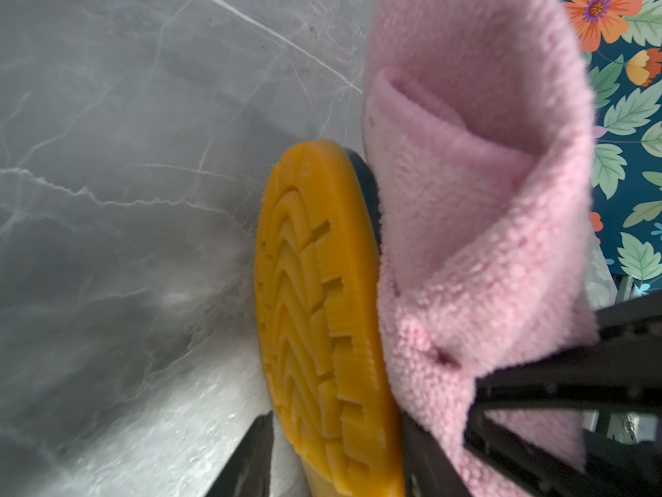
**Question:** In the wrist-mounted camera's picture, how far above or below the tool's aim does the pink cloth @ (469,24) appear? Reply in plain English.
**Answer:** Offset is 0.096 meters up.

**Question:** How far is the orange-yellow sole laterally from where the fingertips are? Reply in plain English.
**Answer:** Close to 0.008 meters to the left.

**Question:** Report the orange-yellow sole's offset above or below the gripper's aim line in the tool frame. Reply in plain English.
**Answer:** It's 0.043 meters up.

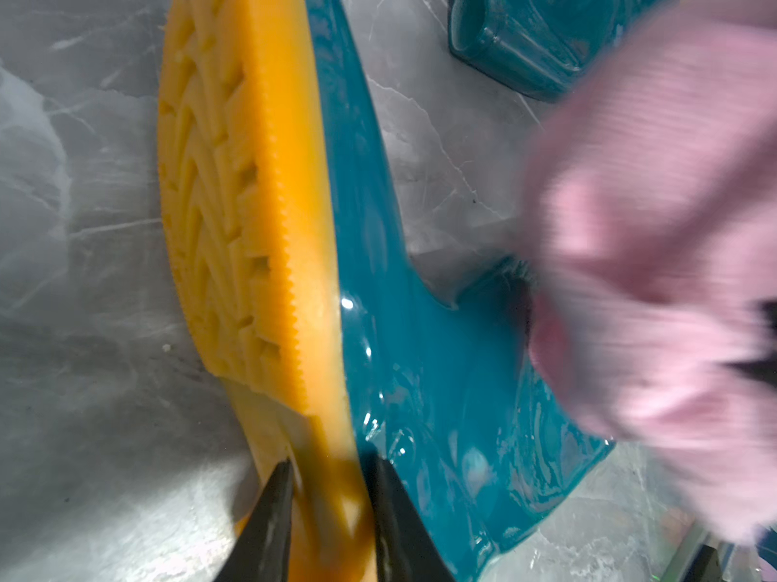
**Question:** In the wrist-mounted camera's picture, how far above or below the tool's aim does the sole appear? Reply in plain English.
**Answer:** Offset is 0.072 meters up.

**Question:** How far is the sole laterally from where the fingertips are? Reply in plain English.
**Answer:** Close to 0.019 meters to the left.

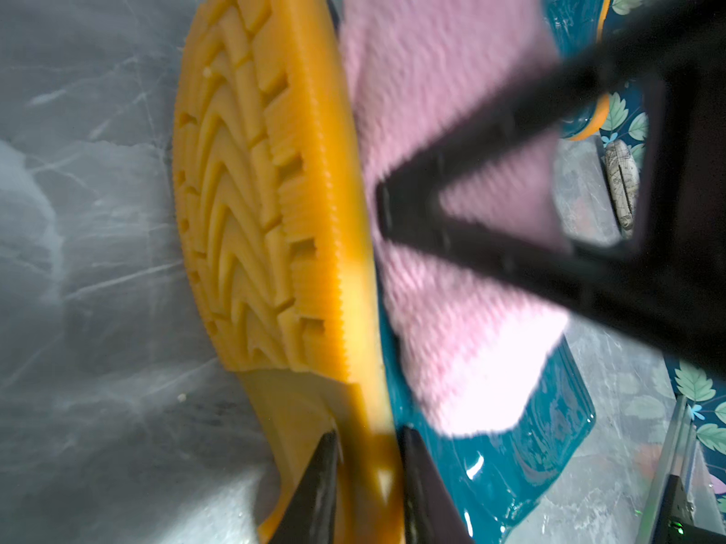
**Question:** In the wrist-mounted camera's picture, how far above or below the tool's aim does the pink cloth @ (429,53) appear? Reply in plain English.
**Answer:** Offset is 0.097 meters up.

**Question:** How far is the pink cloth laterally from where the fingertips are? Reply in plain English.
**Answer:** Close to 0.010 meters to the right.

